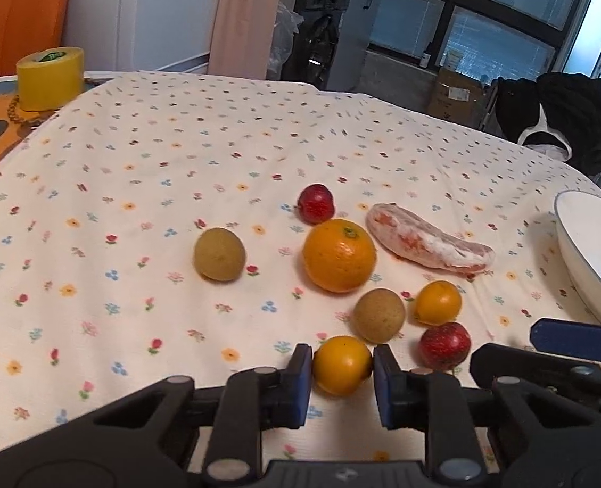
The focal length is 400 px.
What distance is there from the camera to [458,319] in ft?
0.69

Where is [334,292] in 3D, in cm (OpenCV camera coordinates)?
(1.8, 2.6, 20.9)

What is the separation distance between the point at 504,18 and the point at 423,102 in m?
0.85

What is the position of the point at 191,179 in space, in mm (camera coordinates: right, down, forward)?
(-76, -45, 264)

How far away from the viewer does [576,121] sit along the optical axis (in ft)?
3.06

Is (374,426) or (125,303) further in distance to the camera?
(125,303)

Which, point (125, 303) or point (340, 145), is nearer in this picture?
point (125, 303)

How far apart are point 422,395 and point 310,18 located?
1710 millimetres

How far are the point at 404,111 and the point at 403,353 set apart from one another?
36.7cm

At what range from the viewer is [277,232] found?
0.24 m

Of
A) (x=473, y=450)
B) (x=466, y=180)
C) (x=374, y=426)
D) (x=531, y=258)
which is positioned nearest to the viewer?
(x=473, y=450)

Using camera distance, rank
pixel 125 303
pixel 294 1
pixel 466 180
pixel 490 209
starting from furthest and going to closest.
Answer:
pixel 294 1
pixel 466 180
pixel 490 209
pixel 125 303

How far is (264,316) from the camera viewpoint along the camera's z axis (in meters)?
0.19

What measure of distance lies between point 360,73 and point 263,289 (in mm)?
2721

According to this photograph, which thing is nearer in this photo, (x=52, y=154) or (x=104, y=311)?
(x=104, y=311)

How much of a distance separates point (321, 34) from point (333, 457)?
6.066 ft

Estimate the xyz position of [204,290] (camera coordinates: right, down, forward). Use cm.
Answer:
(-4.9, 2.3, 19.5)

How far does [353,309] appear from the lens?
0.664 ft

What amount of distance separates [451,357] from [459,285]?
71 millimetres

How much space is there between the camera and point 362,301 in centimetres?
18.6

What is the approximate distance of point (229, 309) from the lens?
0.622 ft

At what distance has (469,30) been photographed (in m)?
2.23

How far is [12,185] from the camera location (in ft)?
0.73
